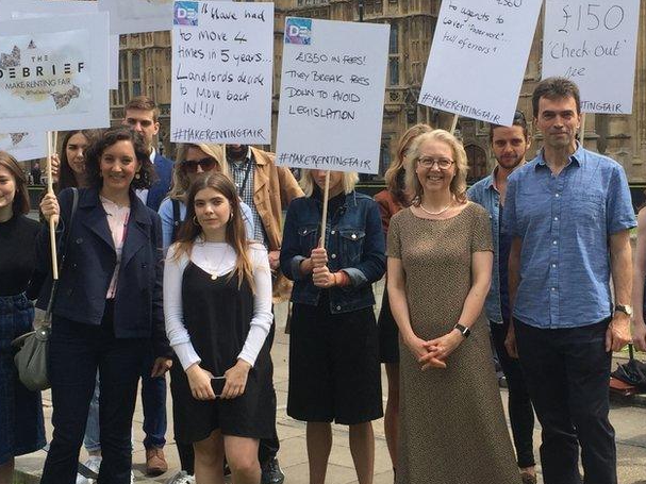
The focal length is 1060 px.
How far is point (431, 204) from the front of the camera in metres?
4.83

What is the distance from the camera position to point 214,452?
4711 mm

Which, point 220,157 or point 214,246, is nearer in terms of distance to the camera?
point 214,246

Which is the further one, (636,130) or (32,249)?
(636,130)

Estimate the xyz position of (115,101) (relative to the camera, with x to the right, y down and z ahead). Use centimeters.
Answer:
(-994, -673, 5161)

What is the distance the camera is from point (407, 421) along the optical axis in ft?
15.8

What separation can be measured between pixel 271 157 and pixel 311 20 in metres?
0.90

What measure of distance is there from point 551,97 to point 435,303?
104 cm

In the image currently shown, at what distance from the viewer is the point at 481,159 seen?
2933 cm

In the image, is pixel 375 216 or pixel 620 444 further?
pixel 620 444

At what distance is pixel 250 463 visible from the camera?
4646mm

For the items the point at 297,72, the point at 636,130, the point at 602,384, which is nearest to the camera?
the point at 602,384

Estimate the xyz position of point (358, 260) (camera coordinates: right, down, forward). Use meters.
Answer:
(0.17, 0.09, 5.24)

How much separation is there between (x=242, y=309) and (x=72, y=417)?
861mm

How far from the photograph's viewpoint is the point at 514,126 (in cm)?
559

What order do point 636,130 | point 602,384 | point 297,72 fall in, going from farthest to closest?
1. point 636,130
2. point 297,72
3. point 602,384

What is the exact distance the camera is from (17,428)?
190 inches

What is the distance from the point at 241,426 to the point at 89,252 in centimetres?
101

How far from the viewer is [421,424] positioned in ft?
15.6

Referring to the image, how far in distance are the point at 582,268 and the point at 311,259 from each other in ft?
4.24

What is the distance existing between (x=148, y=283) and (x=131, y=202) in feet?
1.30

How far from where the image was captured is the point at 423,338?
4730mm

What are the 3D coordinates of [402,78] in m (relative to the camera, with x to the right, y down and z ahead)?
(3.05, -6.25, 40.59)
